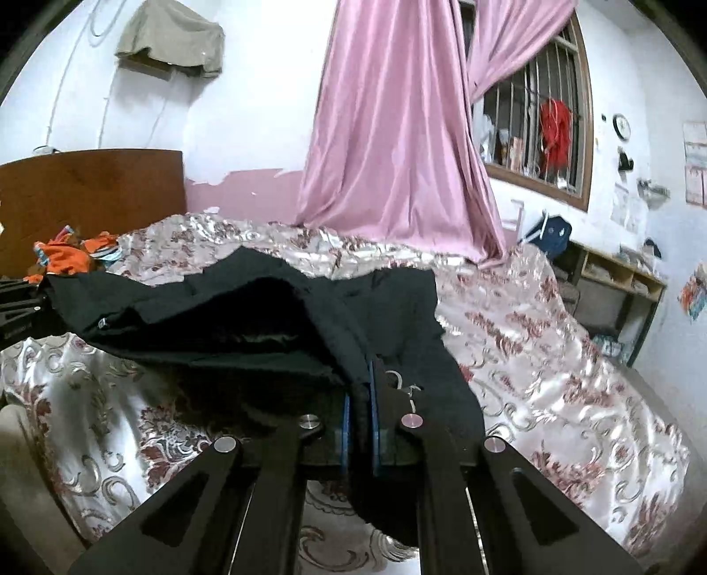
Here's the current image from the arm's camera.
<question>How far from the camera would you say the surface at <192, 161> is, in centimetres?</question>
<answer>roughly 136.6 centimeters</answer>
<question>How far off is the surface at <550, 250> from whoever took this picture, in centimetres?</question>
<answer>roughly 106.8 centimeters</answer>
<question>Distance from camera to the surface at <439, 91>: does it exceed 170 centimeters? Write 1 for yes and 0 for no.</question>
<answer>0</answer>
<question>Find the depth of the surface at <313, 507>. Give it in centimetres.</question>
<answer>roughly 19.2 centimeters</answer>
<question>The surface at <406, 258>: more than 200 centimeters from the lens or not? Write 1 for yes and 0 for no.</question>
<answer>0</answer>
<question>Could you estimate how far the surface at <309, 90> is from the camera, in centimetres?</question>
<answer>roughly 117.2 centimeters</answer>
